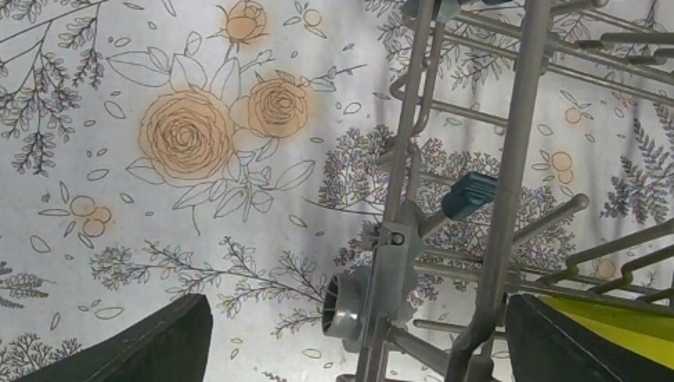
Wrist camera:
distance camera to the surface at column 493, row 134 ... 28.6 centimeters
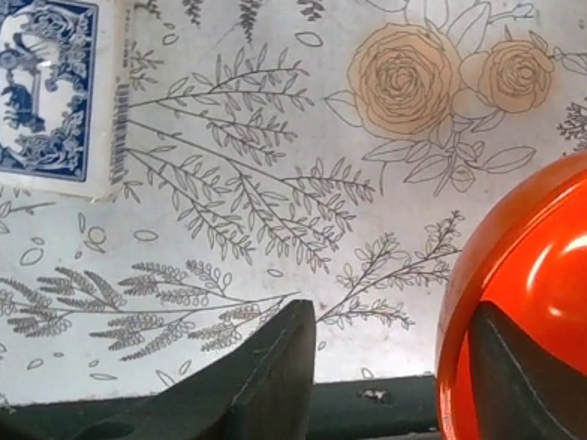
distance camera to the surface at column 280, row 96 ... 22.8 centimeters
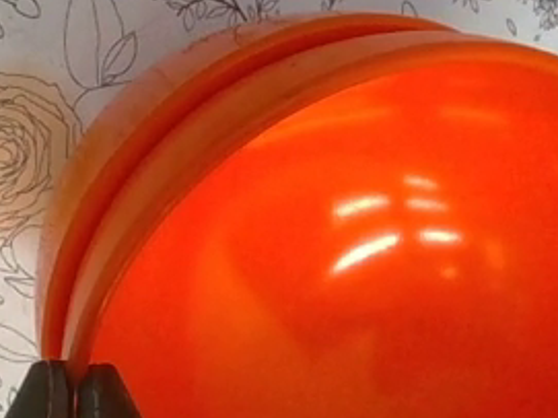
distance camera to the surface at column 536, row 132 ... 17.5 centimeters
